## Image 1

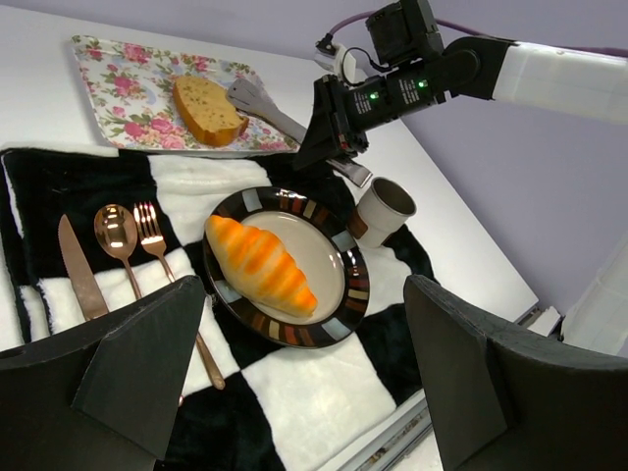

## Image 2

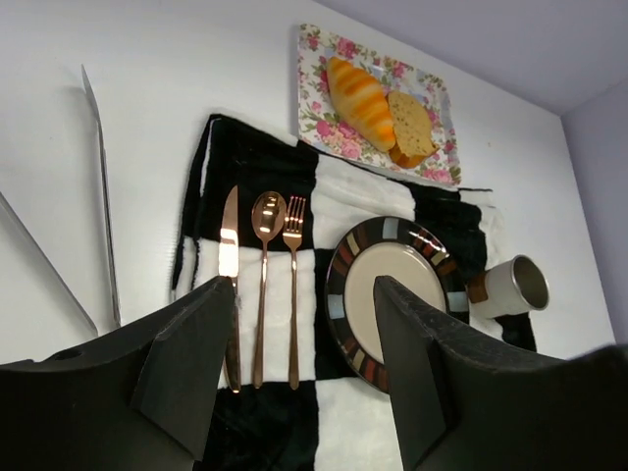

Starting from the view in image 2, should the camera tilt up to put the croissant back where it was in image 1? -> Yes.
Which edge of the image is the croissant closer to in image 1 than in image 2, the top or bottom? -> Bottom.
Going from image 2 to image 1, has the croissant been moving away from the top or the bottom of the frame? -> The top.
